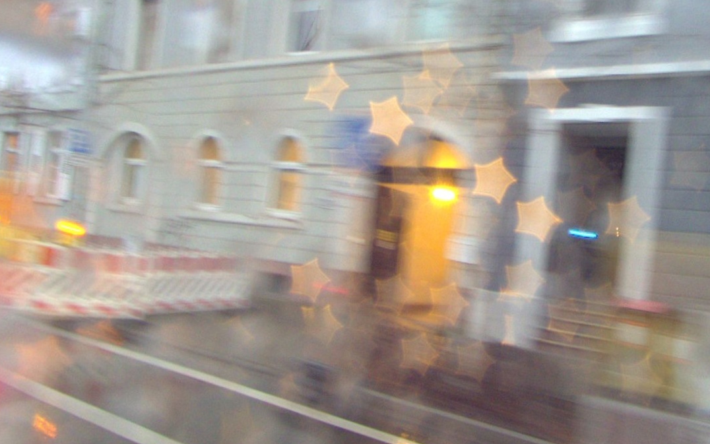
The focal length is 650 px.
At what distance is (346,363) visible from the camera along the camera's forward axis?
7454mm

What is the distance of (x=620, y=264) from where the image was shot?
11256 mm

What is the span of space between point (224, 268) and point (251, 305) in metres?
0.89

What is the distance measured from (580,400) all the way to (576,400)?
1.63 ft

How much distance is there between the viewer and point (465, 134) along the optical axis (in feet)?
39.3

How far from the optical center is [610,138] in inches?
450

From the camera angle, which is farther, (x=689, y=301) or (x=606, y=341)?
(x=606, y=341)

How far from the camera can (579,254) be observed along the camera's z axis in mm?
11771

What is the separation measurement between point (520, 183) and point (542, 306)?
2.09 meters

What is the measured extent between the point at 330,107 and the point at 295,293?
389 cm

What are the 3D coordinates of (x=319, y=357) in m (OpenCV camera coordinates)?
(-0.46, 1.74, 8.68)

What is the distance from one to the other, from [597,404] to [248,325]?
639cm

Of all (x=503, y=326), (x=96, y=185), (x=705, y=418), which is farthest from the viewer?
(x=96, y=185)

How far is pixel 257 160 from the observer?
1525 centimetres

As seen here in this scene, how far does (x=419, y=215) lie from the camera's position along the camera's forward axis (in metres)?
15.8

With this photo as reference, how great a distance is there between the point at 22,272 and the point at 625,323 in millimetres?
8255

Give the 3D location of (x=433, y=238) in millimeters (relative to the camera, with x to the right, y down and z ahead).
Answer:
(1995, 405, 16338)

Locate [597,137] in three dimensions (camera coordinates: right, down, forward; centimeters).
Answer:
(441, -148, 1156)

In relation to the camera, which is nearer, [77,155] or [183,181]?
[77,155]

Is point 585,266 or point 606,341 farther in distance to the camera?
point 585,266

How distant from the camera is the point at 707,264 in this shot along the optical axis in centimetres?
915

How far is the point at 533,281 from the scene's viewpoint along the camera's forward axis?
35.6 ft

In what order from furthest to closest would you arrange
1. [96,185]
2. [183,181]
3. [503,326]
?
[96,185], [183,181], [503,326]
